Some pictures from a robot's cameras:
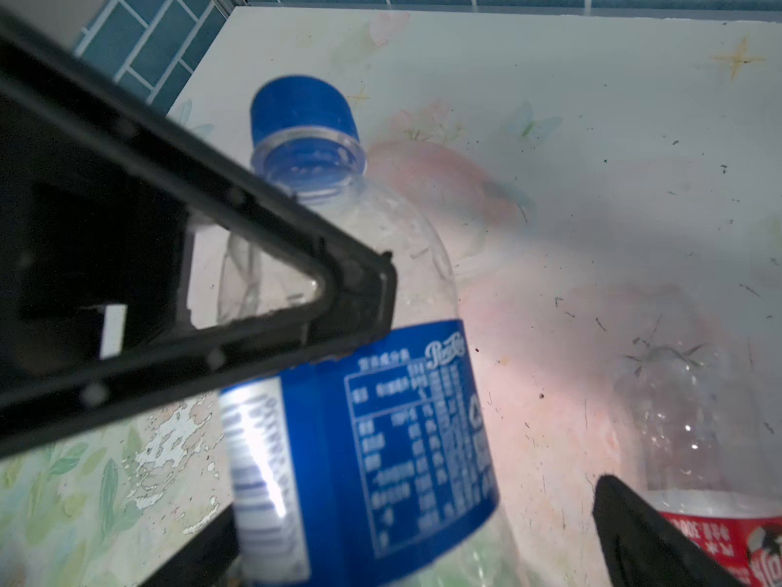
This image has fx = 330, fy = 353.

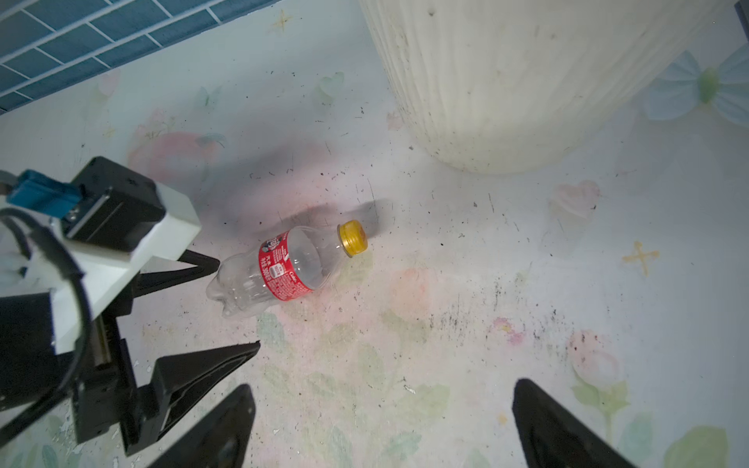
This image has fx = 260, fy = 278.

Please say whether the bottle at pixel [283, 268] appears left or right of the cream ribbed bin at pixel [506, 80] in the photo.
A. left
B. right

A

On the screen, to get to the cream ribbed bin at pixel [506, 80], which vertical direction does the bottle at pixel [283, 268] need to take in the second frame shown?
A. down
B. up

B

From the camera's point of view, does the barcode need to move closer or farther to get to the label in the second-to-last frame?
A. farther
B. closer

A

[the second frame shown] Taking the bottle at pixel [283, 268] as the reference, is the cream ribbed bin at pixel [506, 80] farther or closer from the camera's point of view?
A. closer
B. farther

A

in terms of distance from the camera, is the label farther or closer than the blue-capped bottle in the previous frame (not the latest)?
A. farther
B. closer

A

